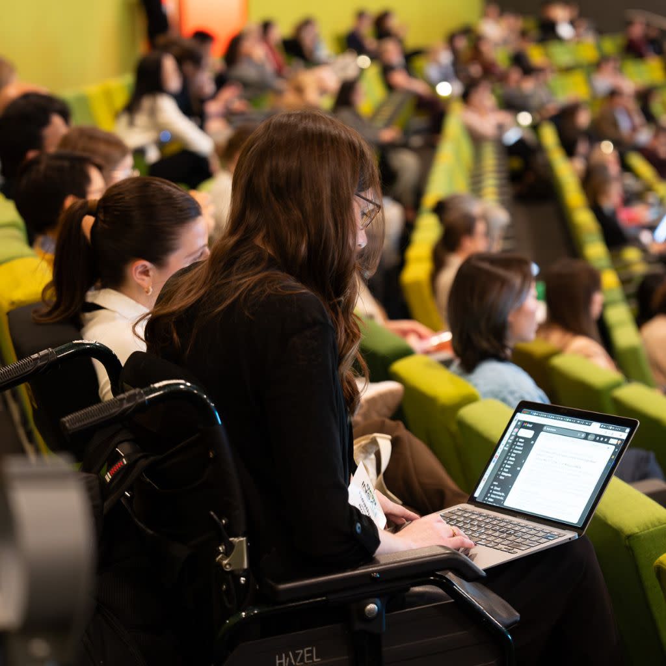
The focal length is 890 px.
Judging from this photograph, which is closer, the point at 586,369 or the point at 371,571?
the point at 371,571

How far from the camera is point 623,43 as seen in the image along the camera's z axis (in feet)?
45.2

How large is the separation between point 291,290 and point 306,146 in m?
0.21

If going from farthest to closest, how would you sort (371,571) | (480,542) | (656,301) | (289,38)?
(289,38) → (656,301) → (480,542) → (371,571)

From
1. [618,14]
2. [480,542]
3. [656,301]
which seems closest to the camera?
[480,542]

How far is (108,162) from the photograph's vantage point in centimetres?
252

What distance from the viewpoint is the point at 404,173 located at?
20.2 ft

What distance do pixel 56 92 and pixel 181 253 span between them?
4.88 m

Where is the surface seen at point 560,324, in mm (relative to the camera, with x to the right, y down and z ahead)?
(786, -28, 3070)

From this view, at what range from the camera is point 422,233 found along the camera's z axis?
4121 mm

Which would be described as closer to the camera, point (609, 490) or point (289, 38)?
point (609, 490)

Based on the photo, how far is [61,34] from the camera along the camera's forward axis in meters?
6.12

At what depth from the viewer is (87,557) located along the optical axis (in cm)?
58

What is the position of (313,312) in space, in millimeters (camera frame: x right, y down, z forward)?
(-24, -26, 1108)

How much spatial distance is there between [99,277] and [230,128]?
3903 millimetres

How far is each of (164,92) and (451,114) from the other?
440 cm

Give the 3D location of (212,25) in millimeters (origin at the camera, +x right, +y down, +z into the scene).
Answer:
(-1158, -2950, 8523)

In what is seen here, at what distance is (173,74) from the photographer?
4.54 m

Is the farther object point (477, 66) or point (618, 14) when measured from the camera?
point (618, 14)

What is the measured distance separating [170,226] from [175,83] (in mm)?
3108

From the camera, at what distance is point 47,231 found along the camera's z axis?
232 centimetres

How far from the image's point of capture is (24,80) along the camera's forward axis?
18.5 ft

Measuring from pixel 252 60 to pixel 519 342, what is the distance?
5075 millimetres
